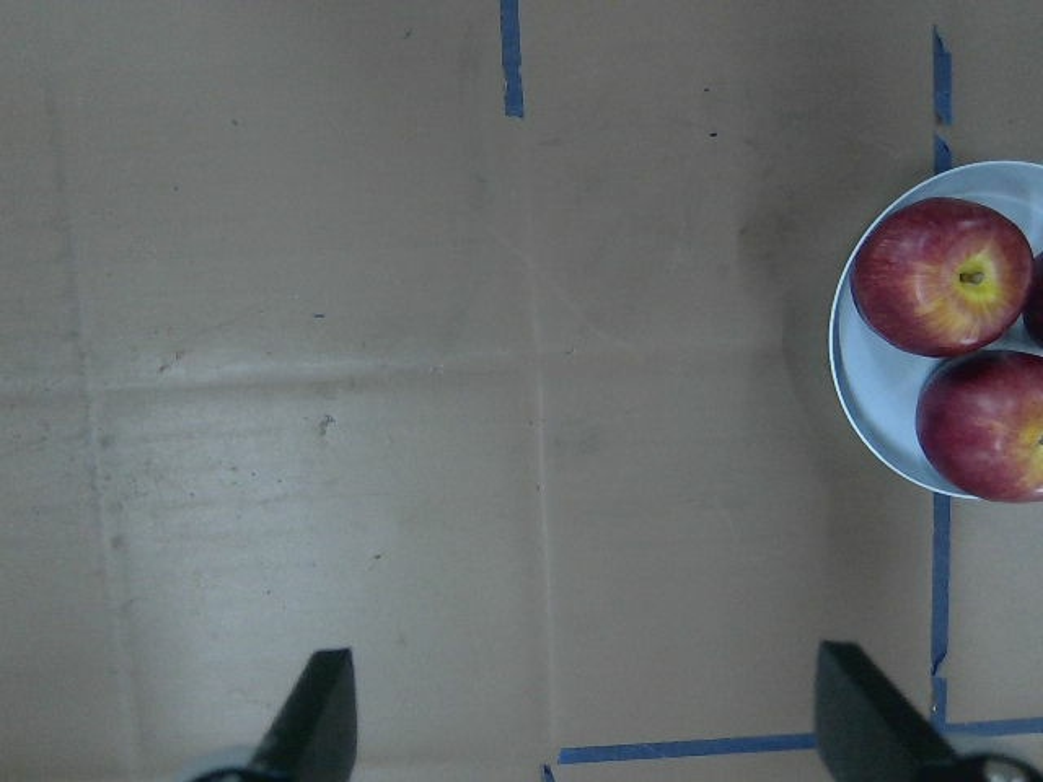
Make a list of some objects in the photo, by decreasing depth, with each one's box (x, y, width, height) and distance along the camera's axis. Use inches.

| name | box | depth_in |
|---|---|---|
| white bowl | [830, 161, 213, 338] | 16.6 |
| red apple | [916, 350, 127, 152] | 14.7 |
| red apple | [851, 197, 182, 160] | 13.9 |

